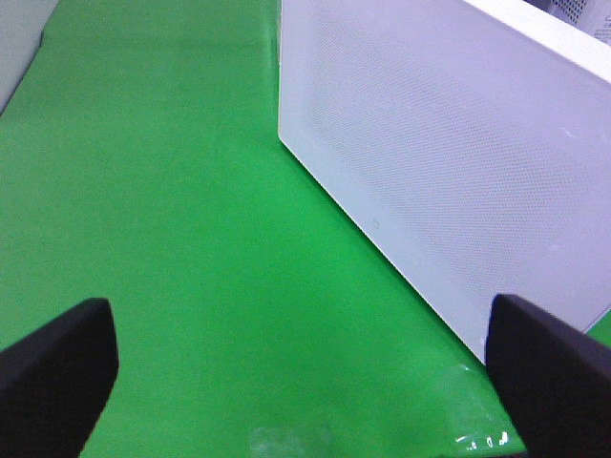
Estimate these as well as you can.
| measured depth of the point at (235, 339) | 0.40 m |
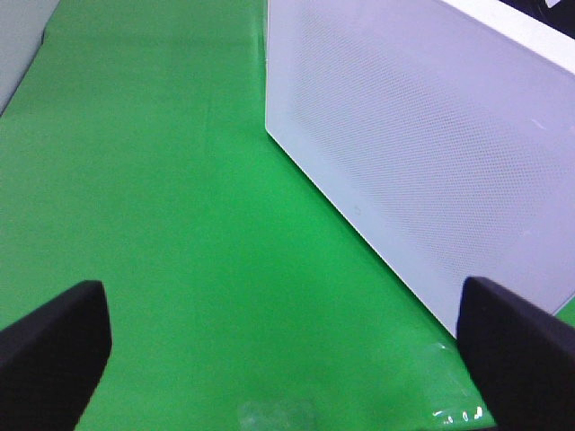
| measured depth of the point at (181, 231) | 0.46 m |
